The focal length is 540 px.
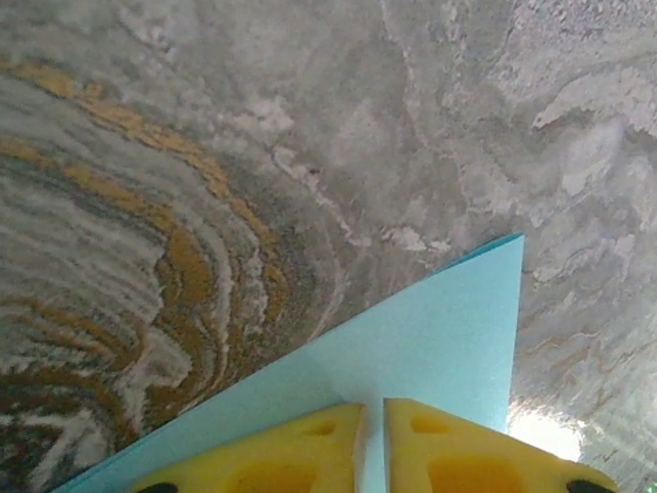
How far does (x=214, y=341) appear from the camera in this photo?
0.226 ft

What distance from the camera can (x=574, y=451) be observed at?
6.98 inches

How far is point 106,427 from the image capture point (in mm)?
64

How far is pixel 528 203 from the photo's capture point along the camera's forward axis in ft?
0.341

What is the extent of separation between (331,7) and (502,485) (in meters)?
0.064

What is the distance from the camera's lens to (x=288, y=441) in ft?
0.248

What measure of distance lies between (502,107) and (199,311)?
59 mm

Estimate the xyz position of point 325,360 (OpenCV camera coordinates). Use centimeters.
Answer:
(0.0, 1.7, 8.3)

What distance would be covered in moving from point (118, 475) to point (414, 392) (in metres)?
0.054

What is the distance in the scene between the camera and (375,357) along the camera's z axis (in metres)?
0.090

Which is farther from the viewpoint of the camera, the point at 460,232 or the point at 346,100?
the point at 460,232

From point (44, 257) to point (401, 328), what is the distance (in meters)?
0.057

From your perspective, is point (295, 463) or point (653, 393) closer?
point (295, 463)

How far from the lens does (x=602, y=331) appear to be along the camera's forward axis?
0.510ft

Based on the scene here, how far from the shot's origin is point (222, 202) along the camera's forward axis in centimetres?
6.2

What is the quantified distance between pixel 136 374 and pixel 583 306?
0.118 meters

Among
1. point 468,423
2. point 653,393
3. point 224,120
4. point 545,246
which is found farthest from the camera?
point 653,393

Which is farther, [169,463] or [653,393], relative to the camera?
[653,393]

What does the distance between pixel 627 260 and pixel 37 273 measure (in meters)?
0.148

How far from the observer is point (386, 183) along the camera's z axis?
77 millimetres

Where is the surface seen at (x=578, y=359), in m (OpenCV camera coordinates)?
(0.071, 0.032, 0.150)

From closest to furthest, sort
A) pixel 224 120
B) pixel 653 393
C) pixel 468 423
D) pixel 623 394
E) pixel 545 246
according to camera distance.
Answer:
pixel 224 120 < pixel 468 423 < pixel 545 246 < pixel 623 394 < pixel 653 393

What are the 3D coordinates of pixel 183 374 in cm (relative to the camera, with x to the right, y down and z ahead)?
(-1.8, 1.6, 6.8)
